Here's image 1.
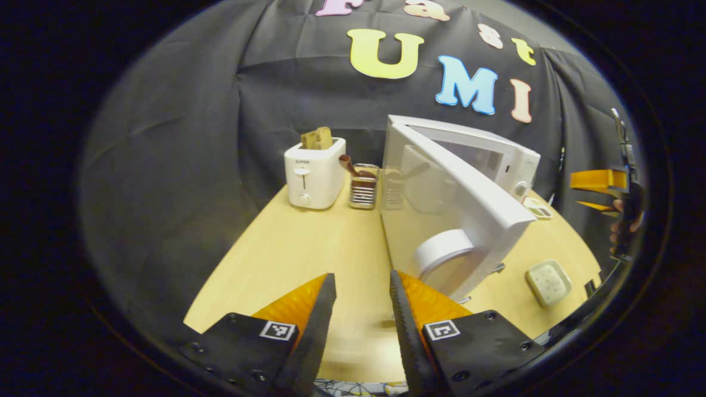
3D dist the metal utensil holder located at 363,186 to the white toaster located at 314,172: 13.8 centimeters
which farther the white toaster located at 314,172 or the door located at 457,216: the white toaster
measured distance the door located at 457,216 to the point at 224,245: 84.2 centimeters
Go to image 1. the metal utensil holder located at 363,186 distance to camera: 50.4 centimeters
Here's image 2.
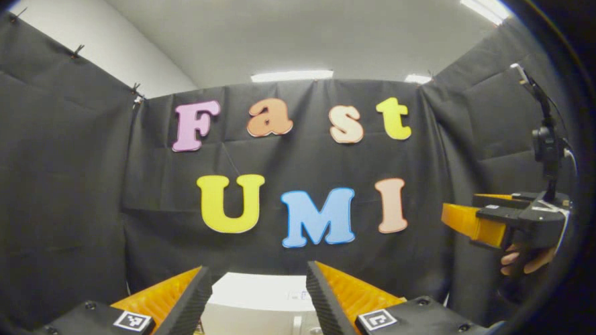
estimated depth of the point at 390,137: 117.8 centimeters
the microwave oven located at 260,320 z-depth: 48.9 centimeters
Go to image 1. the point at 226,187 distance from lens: 66.6 centimeters
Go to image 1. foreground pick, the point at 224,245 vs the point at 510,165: the point at 510,165
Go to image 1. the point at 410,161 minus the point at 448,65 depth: -33.6 centimeters
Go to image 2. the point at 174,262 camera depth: 89.9 centimeters
